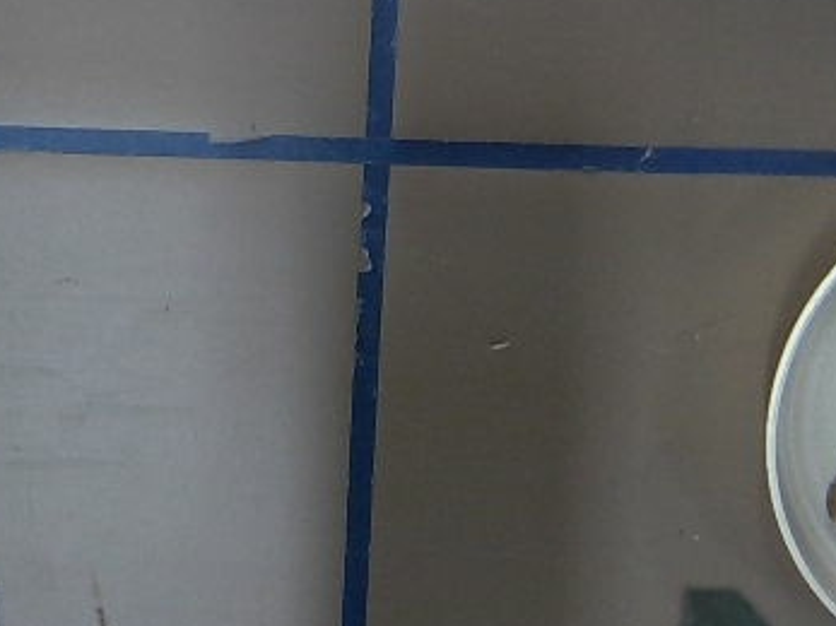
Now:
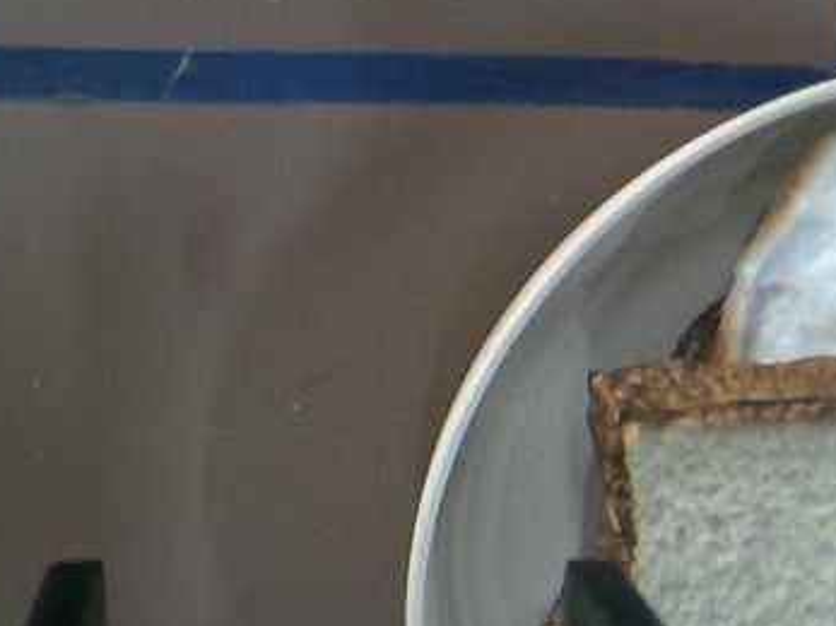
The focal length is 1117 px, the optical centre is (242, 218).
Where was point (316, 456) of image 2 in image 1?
[709, 364]
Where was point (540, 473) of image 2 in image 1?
out of view
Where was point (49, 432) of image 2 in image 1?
[568, 341]
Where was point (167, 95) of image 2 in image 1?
[638, 169]
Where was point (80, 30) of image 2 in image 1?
[597, 137]
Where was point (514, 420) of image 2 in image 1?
[823, 347]
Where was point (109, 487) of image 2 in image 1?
[597, 373]
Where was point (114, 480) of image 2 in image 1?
[600, 370]
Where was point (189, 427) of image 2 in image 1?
[640, 343]
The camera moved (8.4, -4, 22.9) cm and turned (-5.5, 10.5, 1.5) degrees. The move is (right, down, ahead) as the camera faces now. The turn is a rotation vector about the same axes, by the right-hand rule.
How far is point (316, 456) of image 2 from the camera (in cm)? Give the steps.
In image 1: (709, 364)
Lens distortion: small
Without the rotation = (709, 364) rotated by (5.5, -10.5, -1.5) degrees = (483, 242)
Disparity in y = 242 − 456 = -214 px
Pixels from centre = 242 − 218 = 24 px
Depth = (focal length × move down − pixels from centre × move ahead) ÷ disparity = (1117 × (-4) − 24 × 22.9) ÷ (-214) = (-4468 − 549.6) ÷ (-214) = -5017.6 ÷ (-214) = 23.4 cm
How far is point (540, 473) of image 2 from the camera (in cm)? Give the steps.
In image 1: out of view, so can't triangulate
Estimated depth ≈ 23.6 cm
